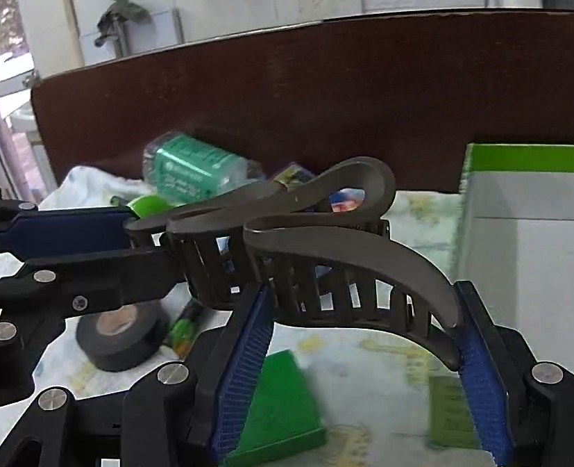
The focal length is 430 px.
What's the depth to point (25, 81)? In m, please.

About 1.267 meters.

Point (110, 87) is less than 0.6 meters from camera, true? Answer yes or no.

Yes.

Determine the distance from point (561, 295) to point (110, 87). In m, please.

About 0.478 meters.

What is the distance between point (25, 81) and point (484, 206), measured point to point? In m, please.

About 1.550 meters.

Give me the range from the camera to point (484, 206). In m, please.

About 0.311 meters.

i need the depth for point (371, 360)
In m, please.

About 0.242 meters.

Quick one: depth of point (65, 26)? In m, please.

About 1.059 meters.

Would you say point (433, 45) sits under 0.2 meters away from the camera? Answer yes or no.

No.

